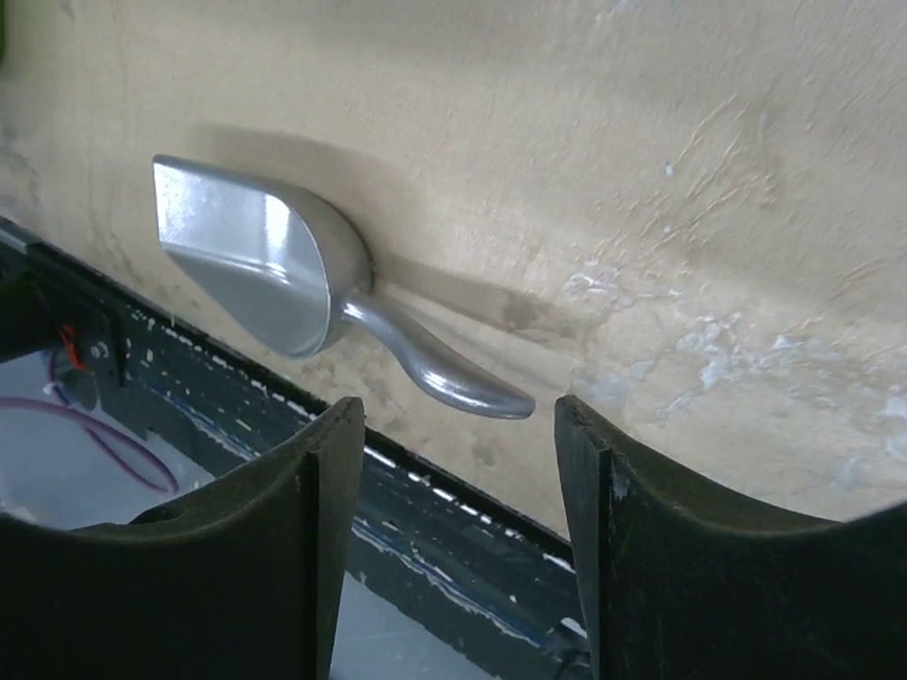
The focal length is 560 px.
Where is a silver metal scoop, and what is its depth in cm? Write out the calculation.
Location: (281, 261)
Endpoints: (279, 353), (369, 258)
Size in the image = √((369 − 279)² + (353 − 258)²) = 131 px
True size ≈ 6.5 cm
Distance from the camera = focal length × true size / size in the image = 560 × 6.5 / 131 = 27.8 cm
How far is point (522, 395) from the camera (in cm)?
21.1
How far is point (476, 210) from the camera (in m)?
0.232
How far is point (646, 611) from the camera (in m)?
0.075
